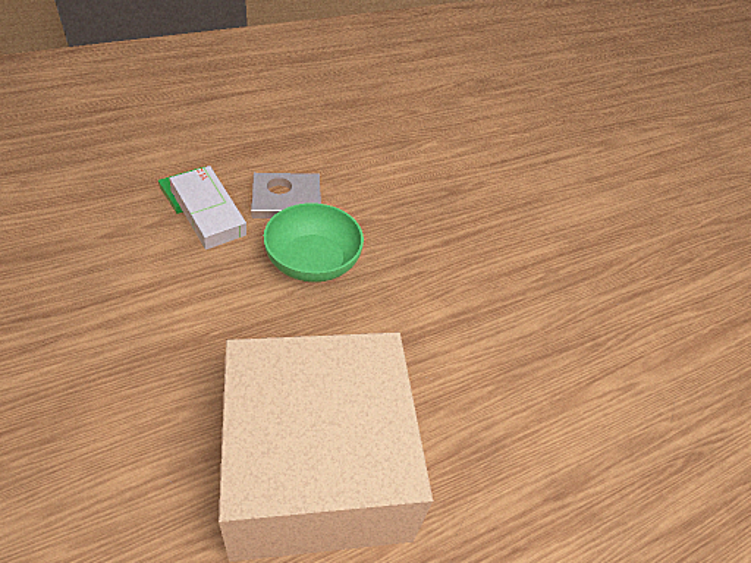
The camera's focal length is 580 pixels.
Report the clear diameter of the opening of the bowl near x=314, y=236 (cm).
about 8.5 centimeters
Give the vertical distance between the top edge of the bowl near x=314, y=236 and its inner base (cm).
about 2.5 centimeters
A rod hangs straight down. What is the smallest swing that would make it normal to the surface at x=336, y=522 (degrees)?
about 90 degrees
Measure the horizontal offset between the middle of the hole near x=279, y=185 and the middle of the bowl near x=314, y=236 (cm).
about 9.6 centimeters
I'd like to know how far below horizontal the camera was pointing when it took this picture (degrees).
about 48 degrees
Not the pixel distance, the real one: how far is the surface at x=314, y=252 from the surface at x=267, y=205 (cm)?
about 7.2 centimeters
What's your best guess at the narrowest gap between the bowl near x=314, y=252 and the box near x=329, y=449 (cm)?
about 9.6 centimeters
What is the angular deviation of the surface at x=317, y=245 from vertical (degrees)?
about 90 degrees
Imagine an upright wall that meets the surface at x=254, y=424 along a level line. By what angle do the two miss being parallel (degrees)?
about 90 degrees
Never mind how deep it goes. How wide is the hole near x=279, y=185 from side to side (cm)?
about 2.5 centimeters
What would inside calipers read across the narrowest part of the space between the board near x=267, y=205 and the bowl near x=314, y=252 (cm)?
about 1.3 centimeters
